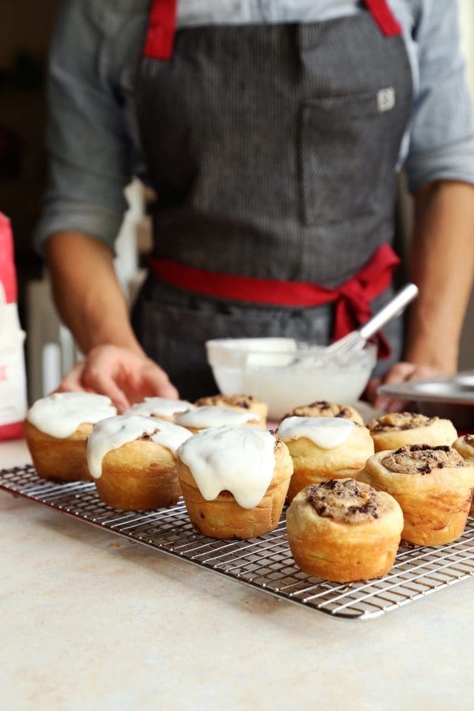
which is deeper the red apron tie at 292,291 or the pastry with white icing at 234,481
red apron tie
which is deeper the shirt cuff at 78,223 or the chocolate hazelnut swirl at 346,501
shirt cuff
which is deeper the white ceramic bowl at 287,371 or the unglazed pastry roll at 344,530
white ceramic bowl
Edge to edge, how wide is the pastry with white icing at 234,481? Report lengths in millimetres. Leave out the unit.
87
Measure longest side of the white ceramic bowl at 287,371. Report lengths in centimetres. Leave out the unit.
17.8
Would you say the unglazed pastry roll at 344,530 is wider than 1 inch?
Yep
